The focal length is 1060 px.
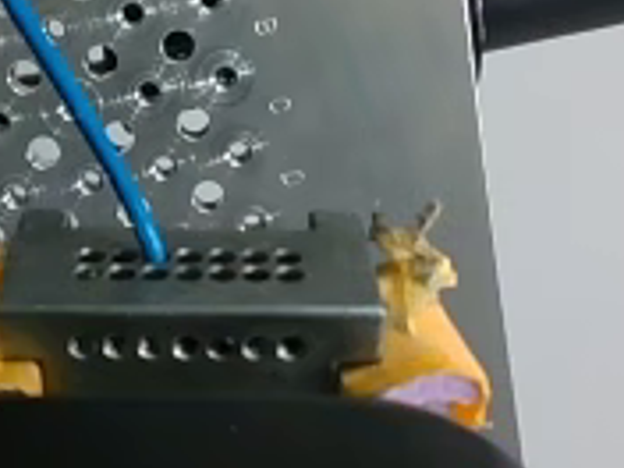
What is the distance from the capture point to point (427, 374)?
4.67 inches

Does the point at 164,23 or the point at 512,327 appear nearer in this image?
the point at 164,23

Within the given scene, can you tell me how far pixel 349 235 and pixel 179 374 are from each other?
0.089 feet

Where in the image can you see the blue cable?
(23, 1)

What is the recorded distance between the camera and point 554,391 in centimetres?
34.1

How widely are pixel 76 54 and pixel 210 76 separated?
35mm

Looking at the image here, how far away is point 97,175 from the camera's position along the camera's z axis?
279mm

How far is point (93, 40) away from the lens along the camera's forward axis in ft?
0.87

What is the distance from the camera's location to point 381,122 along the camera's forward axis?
0.918 ft

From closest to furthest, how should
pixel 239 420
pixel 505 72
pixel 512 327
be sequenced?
pixel 239 420
pixel 505 72
pixel 512 327

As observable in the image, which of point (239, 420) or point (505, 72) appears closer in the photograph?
point (239, 420)

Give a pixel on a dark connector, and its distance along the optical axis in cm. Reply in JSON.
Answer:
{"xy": [189, 296], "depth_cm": 11.9}

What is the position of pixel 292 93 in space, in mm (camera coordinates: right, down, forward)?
(-5, -36, 275)

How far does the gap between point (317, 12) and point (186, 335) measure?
0.17 m

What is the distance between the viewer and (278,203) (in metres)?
0.28

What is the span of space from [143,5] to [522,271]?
0.465 feet

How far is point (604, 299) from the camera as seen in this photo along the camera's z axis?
0.34m

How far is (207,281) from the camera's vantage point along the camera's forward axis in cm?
12.1

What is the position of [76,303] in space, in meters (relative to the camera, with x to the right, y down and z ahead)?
(-0.026, 0.008, 0.117)
